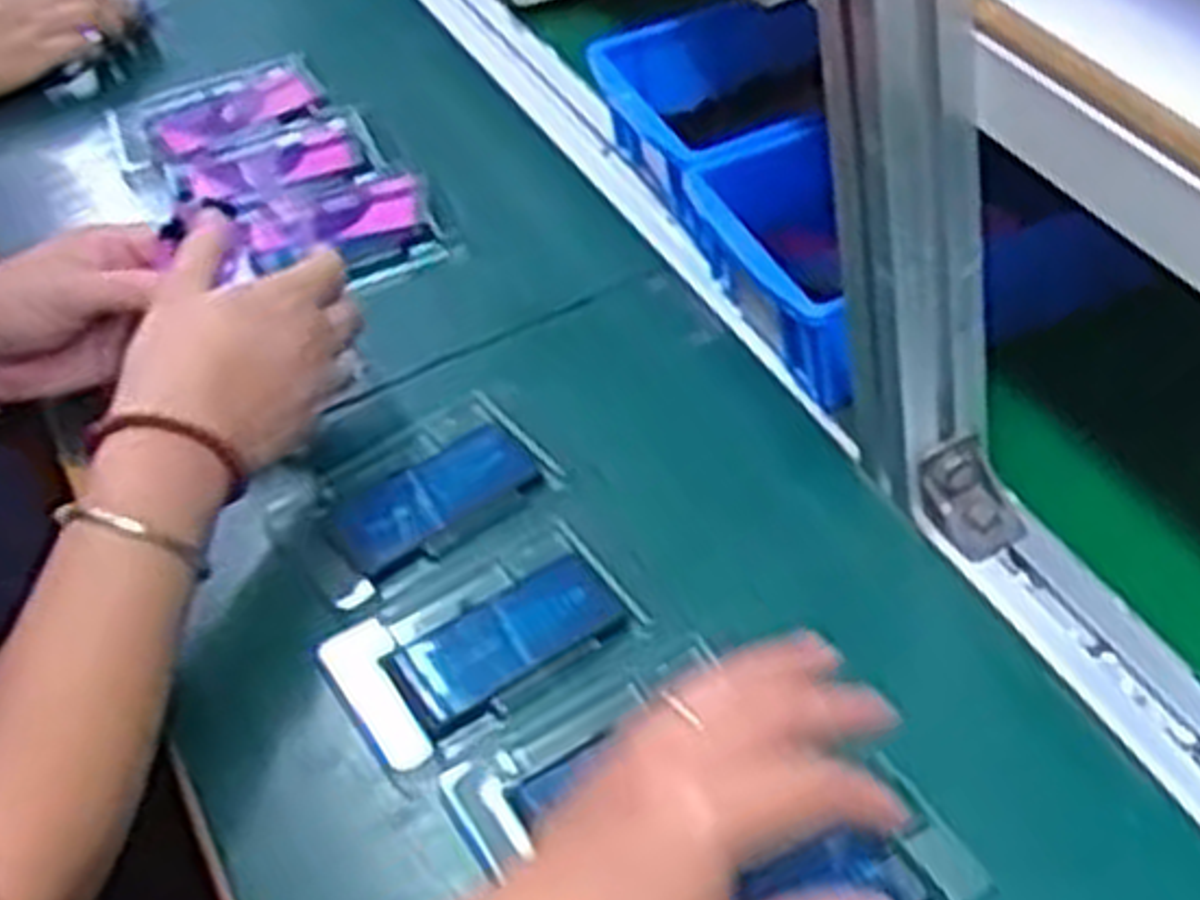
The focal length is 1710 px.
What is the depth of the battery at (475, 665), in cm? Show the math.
Endpoints: (353, 722), (594, 556)
Physical size: about 11.5 cm
Size in pixels = sqrt((594 - 353)^2 + (722 - 556)^2) = 293 px
Distance from the camera = focal length * physical size / size in pixels = 1710 * 11.5 / 293 = 67.1 cm
